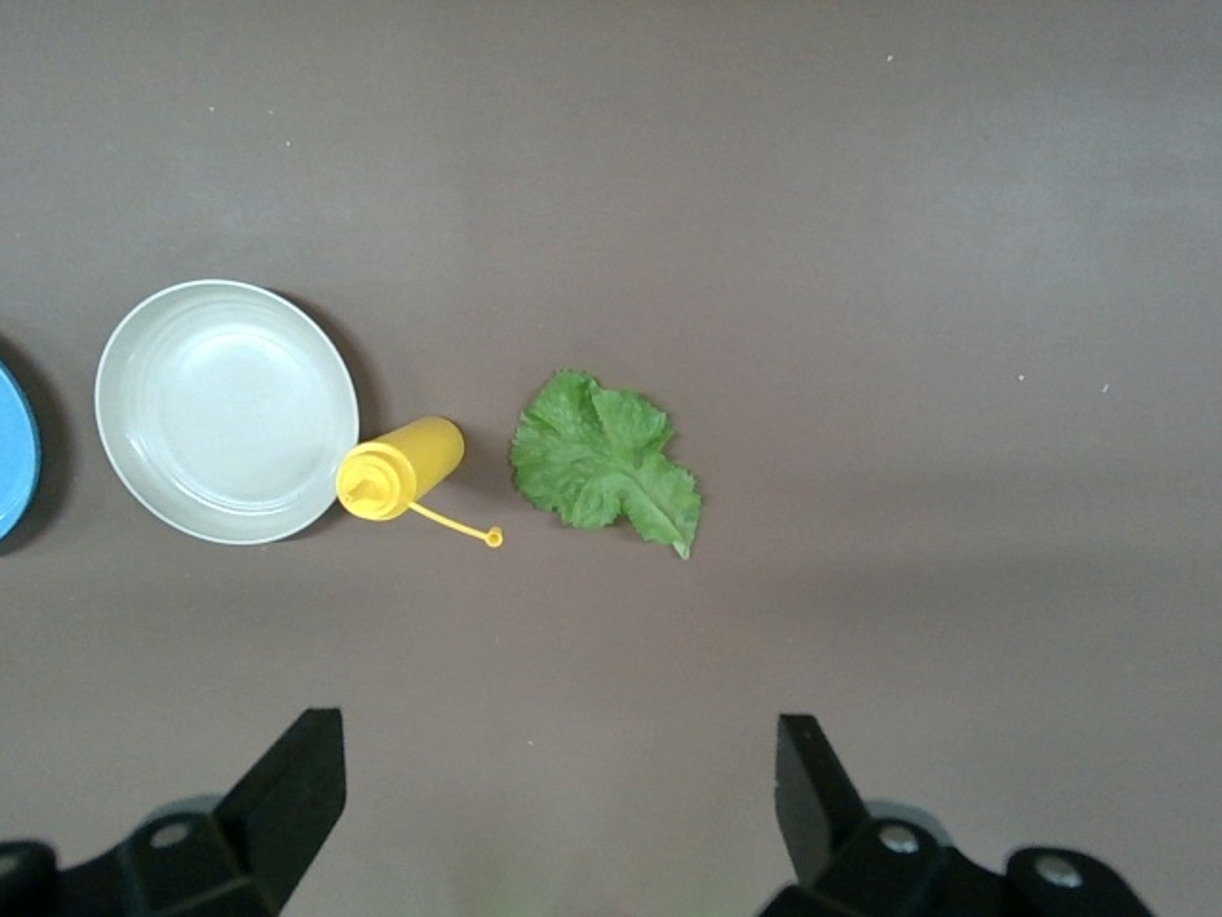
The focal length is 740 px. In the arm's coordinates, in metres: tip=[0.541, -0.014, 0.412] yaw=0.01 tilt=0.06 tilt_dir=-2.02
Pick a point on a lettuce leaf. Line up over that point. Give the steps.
Lettuce leaf: pixel (587, 453)
Spot straight below the gripper: (610, 451)
Gap right in the picture ~ -0.017 m
Gap up in the picture ~ -0.001 m
Picture right, in the arm's axes = (cos(yaw), sin(yaw)) = (cos(0.01), sin(0.01)) = (1.000, 0.010)
Picture up, in the arm's axes = (-sin(yaw), cos(yaw)) = (-0.010, 1.000)
Move = gap right * picture right + gap up * picture up = -0.017 * (1.000, 0.010) + (-0.001) * (-0.010, 1.000) = (-0.017, -0.001) m
New position = tip + move = (0.541, -0.014) + (-0.017, -0.001) = (0.524, -0.015) m
Distance to move = sqrt((-0.017)**2 + (-0.001)**2) = 0.017 m
Lined up before the move (within 0.02 m)? 0.017 < 0.02, so yes
